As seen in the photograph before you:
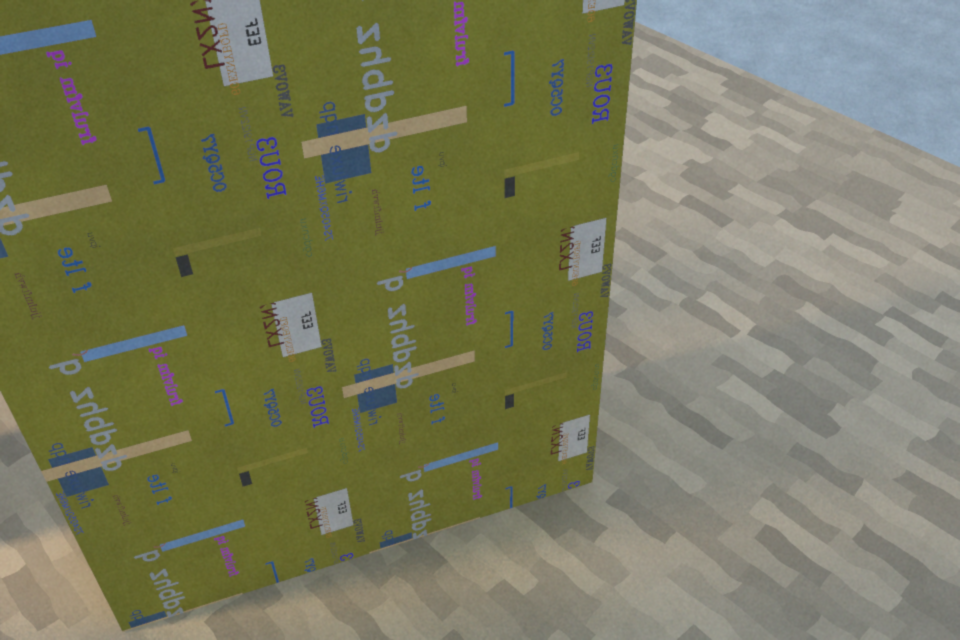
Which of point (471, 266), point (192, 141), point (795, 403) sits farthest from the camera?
point (795, 403)

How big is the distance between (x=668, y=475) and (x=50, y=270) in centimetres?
28.1

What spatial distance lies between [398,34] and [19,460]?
30.7 centimetres

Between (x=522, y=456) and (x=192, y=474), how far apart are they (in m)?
0.135

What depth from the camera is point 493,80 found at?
0.996 feet

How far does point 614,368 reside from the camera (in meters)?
0.513

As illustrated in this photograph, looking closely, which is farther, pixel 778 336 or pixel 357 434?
pixel 778 336

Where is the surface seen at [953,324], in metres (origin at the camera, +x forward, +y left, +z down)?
(0.531, -0.240, 0.002)

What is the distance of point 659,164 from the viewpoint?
63.3cm

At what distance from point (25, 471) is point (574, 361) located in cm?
25.9

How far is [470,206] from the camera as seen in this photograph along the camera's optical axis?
332 mm

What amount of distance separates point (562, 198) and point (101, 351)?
153 mm

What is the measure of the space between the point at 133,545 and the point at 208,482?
39mm

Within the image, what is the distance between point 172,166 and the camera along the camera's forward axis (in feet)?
0.936

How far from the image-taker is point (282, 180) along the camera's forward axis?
301 mm

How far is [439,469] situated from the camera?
41.8cm

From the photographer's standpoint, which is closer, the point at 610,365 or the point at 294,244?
the point at 294,244

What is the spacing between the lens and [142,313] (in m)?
0.315

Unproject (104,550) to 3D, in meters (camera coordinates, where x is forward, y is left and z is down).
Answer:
(0.379, 0.136, 0.084)

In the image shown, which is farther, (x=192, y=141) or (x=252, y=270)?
(x=252, y=270)

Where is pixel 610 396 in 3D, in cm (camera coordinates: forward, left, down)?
(50.0, -6.2, 3.7)

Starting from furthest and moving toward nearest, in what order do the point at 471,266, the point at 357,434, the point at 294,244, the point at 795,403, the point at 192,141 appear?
the point at 795,403, the point at 357,434, the point at 471,266, the point at 294,244, the point at 192,141

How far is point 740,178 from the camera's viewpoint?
622 millimetres
